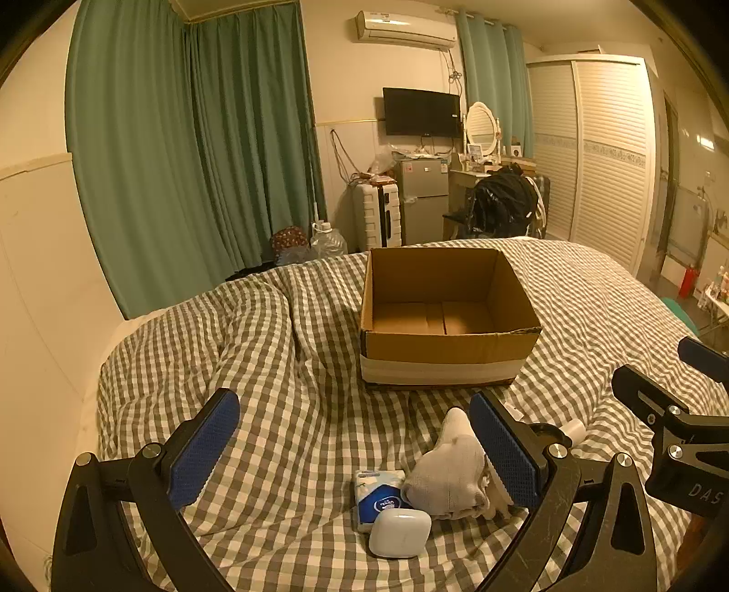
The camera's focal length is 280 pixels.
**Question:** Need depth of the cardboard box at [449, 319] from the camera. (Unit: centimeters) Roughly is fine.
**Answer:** I'd estimate 45 cm.

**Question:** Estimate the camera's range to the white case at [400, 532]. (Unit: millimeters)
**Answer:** Close to 171 mm.

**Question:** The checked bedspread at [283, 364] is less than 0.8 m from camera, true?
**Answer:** Yes

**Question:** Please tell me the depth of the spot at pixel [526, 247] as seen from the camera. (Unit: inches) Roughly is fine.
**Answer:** It's 26 in away.

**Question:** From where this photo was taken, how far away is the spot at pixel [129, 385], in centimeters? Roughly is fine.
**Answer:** It's 34 cm away.

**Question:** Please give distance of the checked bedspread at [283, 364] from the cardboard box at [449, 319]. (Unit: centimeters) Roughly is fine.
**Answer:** That's roughly 27 cm.

